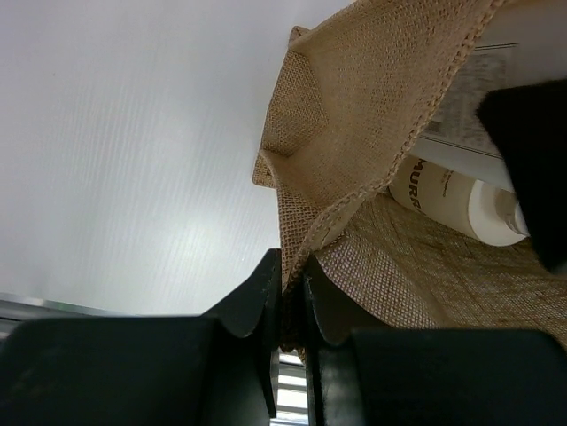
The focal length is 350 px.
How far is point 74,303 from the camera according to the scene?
1.098 feet

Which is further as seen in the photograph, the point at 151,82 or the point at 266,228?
the point at 266,228

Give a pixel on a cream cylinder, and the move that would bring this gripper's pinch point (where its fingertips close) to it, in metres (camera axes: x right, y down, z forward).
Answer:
(452, 200), offset (0.124, -0.029, 0.113)

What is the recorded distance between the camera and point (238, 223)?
346mm

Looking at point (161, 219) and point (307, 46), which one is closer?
point (307, 46)

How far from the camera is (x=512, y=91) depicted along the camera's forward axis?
0.136 m

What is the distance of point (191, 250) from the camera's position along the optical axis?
0.344 meters

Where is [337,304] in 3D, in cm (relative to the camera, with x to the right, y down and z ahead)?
(1.3, 2.4, 9.3)

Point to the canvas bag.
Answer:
[354,106]

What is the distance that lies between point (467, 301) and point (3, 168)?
38.8 centimetres

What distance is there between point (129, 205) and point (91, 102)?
9.5 cm

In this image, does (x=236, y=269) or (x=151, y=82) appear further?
(x=236, y=269)

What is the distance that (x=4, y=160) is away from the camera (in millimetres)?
295

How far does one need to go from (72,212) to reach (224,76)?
0.612 ft

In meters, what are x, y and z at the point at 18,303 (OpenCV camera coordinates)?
(-0.257, 0.086, 0.325)

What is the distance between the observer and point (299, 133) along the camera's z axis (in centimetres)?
30.7

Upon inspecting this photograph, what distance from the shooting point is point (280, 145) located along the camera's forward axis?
0.312 m

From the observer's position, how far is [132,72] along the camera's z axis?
29.6 cm

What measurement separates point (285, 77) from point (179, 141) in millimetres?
112
